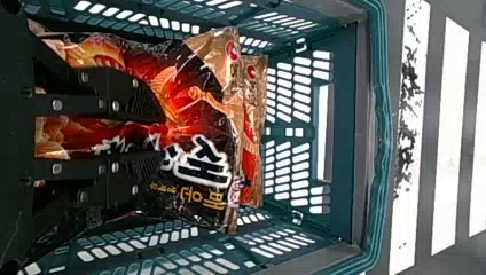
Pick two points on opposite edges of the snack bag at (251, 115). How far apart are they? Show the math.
Actual size: about 16.3 cm
Endpoints: (249, 204), (254, 56)
Size in pixels = sqrt((254 - 249)^2 + (204 - 56)^2) = 148 px
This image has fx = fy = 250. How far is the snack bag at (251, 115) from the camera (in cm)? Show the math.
Depth = focal length * actual size / size in pixels = 250 * 16.3 / 148 = 27.5 cm
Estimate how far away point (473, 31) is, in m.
2.642
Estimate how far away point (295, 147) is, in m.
0.260
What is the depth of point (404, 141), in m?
1.989
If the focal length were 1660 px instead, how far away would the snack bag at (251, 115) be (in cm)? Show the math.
Depth = focal length * actual size / size in pixels = 1660 * 16.3 / 148 = 182.8 cm
